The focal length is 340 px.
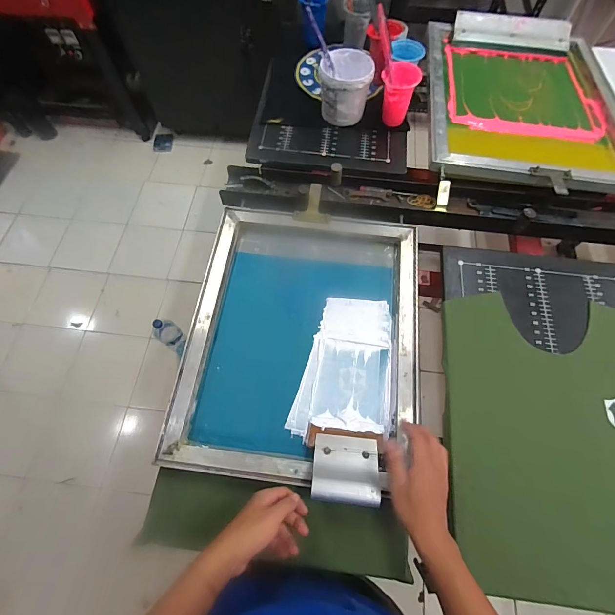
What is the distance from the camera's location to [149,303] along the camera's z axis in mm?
1513

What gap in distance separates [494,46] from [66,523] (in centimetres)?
209.6

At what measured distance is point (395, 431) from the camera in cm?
56.5

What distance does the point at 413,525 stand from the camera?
0.42 meters

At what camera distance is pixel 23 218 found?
1687mm

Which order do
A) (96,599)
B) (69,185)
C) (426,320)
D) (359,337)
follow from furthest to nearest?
(69,185) > (96,599) > (426,320) > (359,337)

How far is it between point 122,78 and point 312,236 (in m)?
1.60

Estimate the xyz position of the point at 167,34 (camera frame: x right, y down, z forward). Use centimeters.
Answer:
(-60.3, -117.8, 145.3)

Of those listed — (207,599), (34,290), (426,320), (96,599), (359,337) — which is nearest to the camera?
(207,599)

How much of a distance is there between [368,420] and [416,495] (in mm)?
151

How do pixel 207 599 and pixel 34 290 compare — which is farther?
pixel 34 290

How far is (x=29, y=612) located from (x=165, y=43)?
2.22 meters

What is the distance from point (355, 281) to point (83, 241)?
5.208 ft

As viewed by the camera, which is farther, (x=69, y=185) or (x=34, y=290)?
(x=69, y=185)

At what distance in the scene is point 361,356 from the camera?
626mm

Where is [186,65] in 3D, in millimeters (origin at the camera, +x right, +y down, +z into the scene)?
(-563, -1126, 1568)

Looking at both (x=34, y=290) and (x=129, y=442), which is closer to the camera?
(x=129, y=442)

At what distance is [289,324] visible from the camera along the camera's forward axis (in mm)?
659

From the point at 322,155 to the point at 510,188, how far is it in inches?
16.93

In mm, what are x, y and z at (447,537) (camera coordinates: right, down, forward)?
(176, 289, 423)

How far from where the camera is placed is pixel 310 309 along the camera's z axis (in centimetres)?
66.3

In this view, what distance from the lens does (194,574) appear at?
0.38 meters

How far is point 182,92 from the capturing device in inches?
66.34
